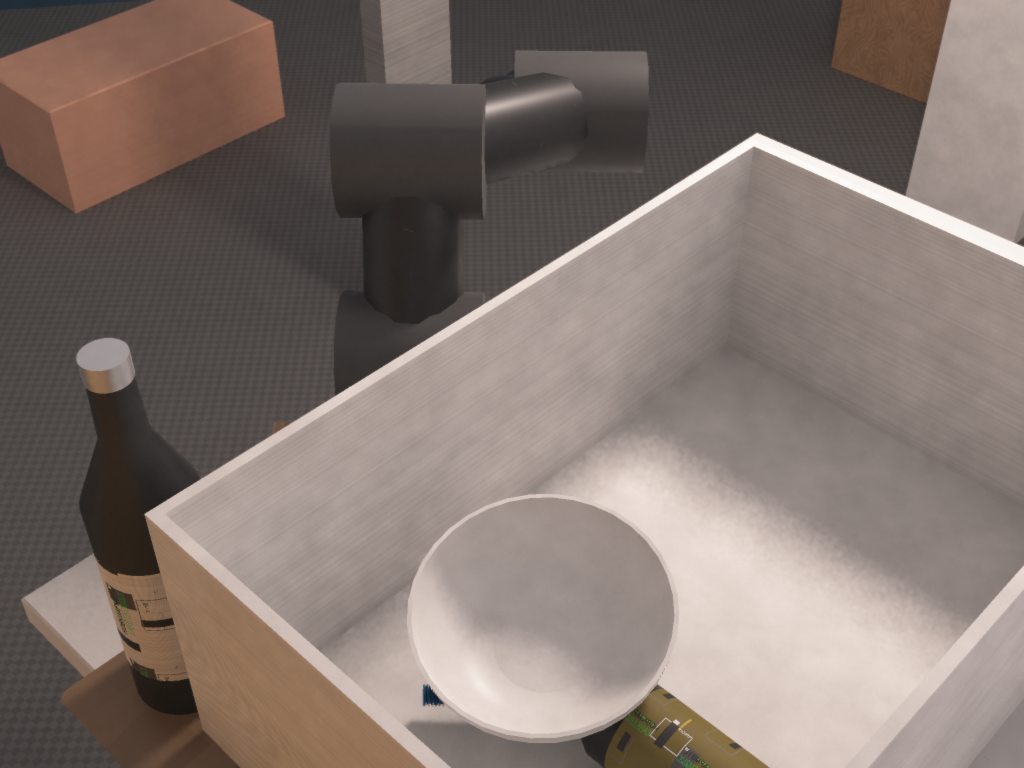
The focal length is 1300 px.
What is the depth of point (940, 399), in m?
1.071
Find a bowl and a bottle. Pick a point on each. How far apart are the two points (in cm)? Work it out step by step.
Bowl: at (543, 618), depth ≈ 89.7 cm
Bottle: at (121, 525), depth ≈ 79.7 cm
Offset in the image plane ≈ 27.2 cm
Depth offset = 89.7 - 79.7 = 10.0 cm
Straight-line distance = √(offset in the image plane² + depth offset²) = √(27.2² + 10.0²) = 29.0 cm
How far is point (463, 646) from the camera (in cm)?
88.1
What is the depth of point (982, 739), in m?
0.878
